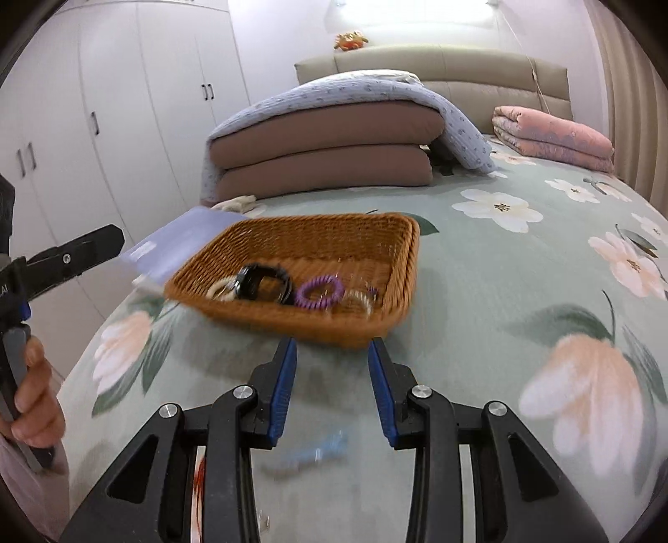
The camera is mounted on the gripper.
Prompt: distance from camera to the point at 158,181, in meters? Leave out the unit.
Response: 1.039

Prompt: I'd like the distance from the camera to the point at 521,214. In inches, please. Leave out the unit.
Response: 15.1

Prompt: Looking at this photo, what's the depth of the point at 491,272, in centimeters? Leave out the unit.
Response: 28.0

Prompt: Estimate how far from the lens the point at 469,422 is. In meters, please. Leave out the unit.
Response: 0.065

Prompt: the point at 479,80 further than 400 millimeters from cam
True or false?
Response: True

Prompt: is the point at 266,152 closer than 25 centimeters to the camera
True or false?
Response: False

